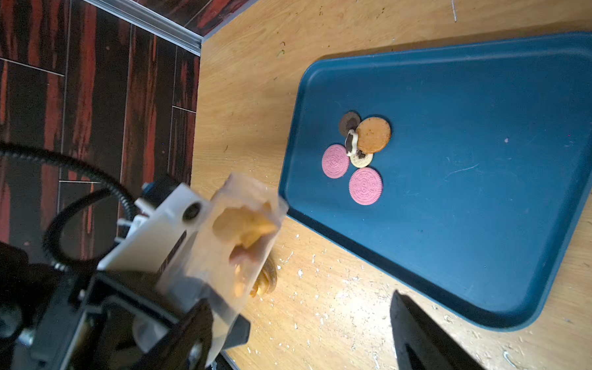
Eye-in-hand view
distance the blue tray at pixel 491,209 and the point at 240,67 493 millimetres
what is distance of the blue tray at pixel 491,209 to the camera 189 millimetres
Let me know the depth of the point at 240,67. 487 millimetres
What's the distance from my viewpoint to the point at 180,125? 703 millimetres
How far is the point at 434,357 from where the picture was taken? 70 millimetres
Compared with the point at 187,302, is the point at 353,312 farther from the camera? Yes
